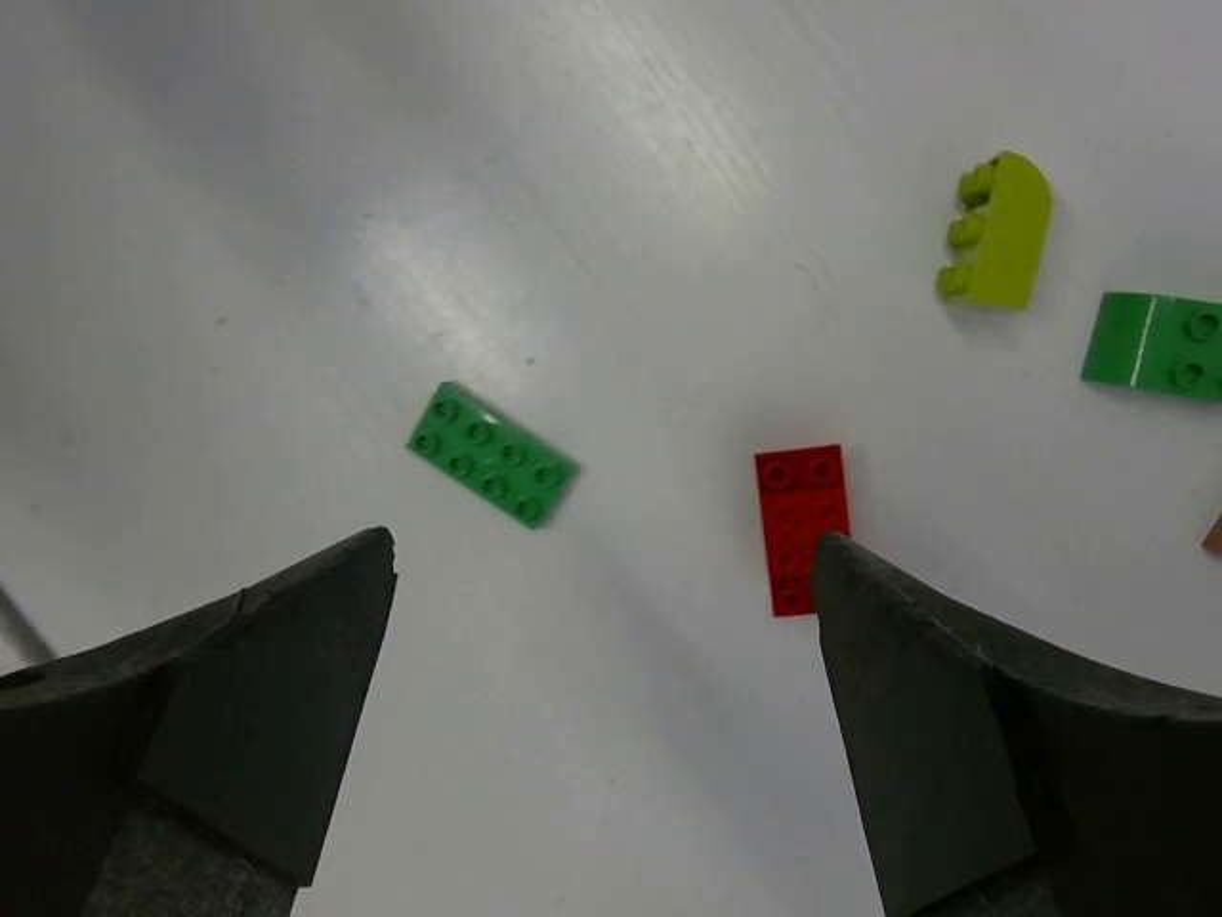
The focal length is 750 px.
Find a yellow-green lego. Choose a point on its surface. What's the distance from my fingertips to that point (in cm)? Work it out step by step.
Where the fingertips would meet: pixel (599, 547), depth ≈ 14.9 cm
Yellow-green lego: pixel (995, 239), depth ≈ 23.8 cm
Forward = object depth − fingertip depth = 23.8 − 14.9 = 8.9 cm
Right of the fingertips ≈ 12.3 cm
Down from the fingertips ≈ -8.7 cm
Distance = √(forward² + right² + down²) = √(8.9² + 12.3² + (-8.7)²) = 17.5 cm
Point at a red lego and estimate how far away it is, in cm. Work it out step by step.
Pixel: (804, 505)
Opposite edges: (764, 536), (849, 526)
Span in the image = √((849 − 764)² + (536 − 526)²) = 86 px
Physical span ≈ 3.1 cm
Depth = focal length × physical span ÷ span in the image = 750 × 3.1 ÷ 86 = 27.0 cm
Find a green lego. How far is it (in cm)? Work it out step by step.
Pixel: (464, 438)
Opposite edges: (427, 412), (558, 500)
Span in the image = √((558 − 427)² + (500 − 412)²) = 158 px
Physical span ≈ 6.4 cm
Depth = focal length × physical span ÷ span in the image = 750 × 6.4 ÷ 158 = 30.4 cm
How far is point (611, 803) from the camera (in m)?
0.329
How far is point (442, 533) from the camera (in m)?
0.319
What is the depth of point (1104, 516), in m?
0.276
